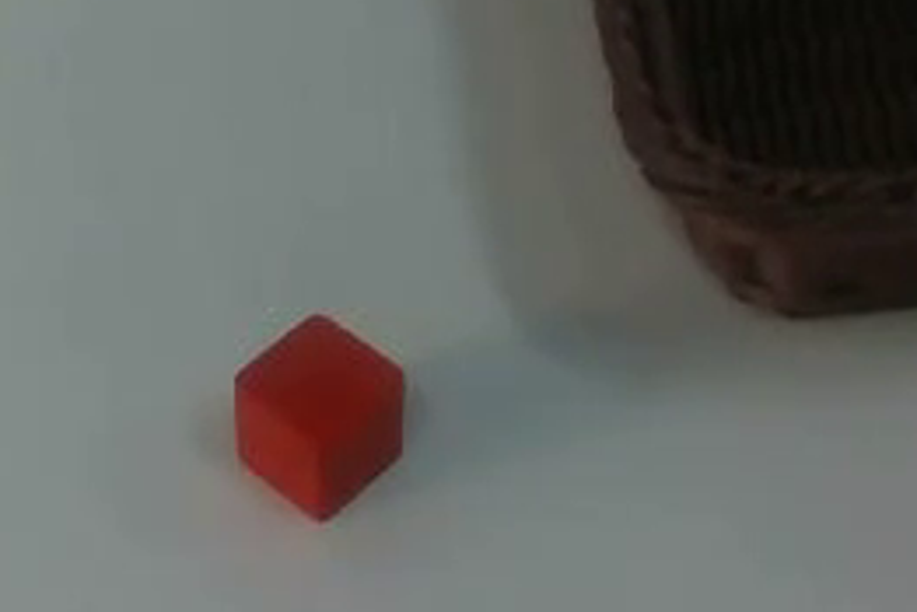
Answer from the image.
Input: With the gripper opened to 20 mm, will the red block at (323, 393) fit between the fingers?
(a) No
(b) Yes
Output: a
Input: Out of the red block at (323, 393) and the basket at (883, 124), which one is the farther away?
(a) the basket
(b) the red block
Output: a
